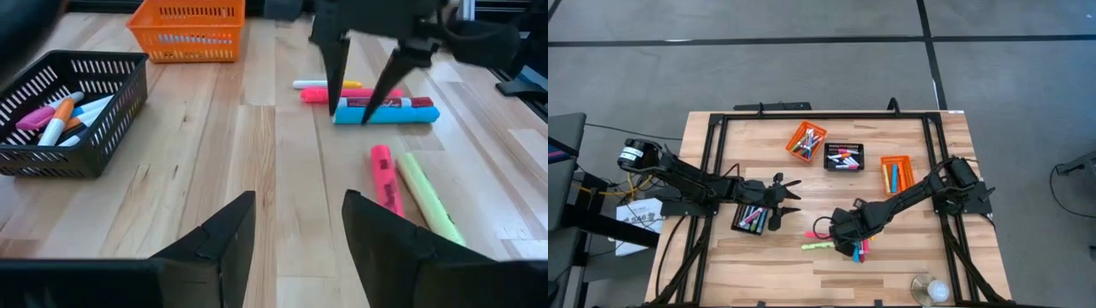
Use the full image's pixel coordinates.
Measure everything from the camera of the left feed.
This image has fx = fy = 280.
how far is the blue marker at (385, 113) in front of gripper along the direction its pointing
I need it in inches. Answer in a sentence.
For the fingertips to be even with the blue marker at (385, 113), the arm must advance 8.0 inches.
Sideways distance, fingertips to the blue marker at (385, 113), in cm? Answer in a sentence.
For the fingers to line up with the blue marker at (385, 113), the hand should shift 10.8 centimetres right.
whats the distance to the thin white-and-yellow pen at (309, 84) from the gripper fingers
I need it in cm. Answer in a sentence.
The separation between the fingertips and the thin white-and-yellow pen at (309, 84) measures 27.2 centimetres.
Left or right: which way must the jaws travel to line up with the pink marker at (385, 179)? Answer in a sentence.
To line up with the pink marker at (385, 179), the gripper must shift right.
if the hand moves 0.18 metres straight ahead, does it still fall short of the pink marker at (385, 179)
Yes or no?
no
